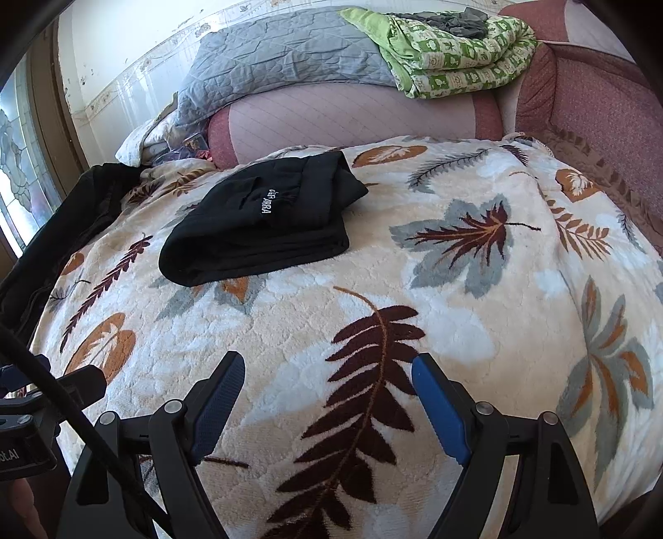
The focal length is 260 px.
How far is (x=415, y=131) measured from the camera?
48.8 cm

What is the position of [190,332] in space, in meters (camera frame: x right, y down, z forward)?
(-0.109, 0.037, 0.178)

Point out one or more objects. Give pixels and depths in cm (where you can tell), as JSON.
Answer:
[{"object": "green quilt", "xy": [451, 54]}, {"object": "blanket", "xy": [476, 290], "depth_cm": 16.1}]

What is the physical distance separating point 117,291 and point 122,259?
92 millimetres

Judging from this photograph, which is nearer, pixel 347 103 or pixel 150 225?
pixel 150 225

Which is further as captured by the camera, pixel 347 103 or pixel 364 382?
pixel 347 103

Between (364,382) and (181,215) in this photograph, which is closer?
(364,382)

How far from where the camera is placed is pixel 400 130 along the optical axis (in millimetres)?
491

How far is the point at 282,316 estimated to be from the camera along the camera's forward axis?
0.177m

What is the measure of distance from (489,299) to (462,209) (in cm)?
13.0

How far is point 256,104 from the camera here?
496 mm

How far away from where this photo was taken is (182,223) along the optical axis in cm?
20.8

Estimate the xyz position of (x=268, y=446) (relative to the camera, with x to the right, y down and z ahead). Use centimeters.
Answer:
(-3.0, 8.3, 10.9)

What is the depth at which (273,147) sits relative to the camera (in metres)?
0.543

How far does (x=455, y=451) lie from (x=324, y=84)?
26.08 inches

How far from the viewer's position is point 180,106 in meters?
0.470

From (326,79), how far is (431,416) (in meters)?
0.646

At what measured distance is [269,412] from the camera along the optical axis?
0.408 feet
